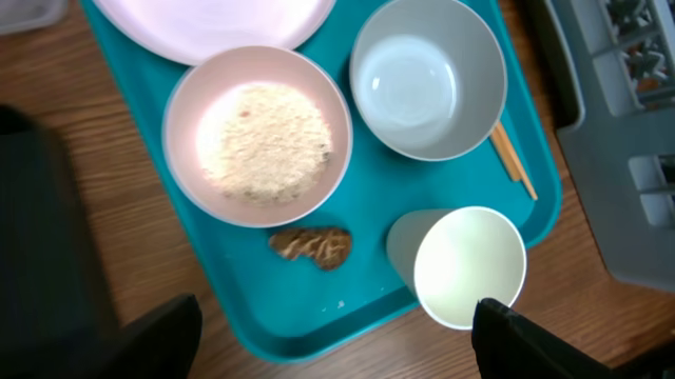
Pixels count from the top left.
wrist camera vertical offset from the gripper axis to the pale pink dish at (243, 66)
Measure in inches. A rough figure will do.

Up: 2 inches.

gripper to the pale pink dish at (243, 66): go left or go right?

Left.

how much distance between gripper fingers and the brown food scrap at (322, 243)
Measure in inches. A rough figure will do.

6 inches.

